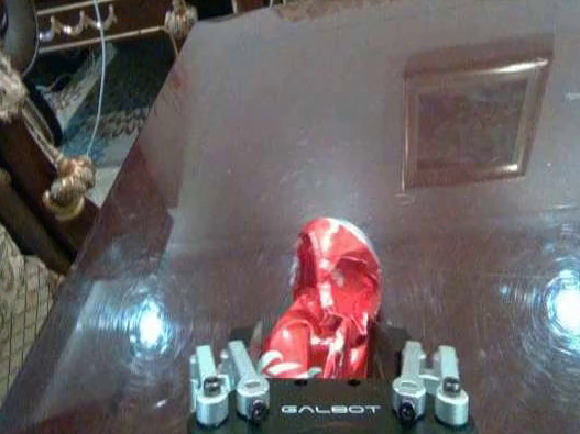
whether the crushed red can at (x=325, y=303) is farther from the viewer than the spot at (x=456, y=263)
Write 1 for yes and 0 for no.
0
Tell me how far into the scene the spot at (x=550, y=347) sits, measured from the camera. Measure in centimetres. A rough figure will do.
roughly 19 centimetres
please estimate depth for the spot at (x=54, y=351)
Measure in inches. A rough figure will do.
roughly 10 inches
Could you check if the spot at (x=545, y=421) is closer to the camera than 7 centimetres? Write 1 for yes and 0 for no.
0
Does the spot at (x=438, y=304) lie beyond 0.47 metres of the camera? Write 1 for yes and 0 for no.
0
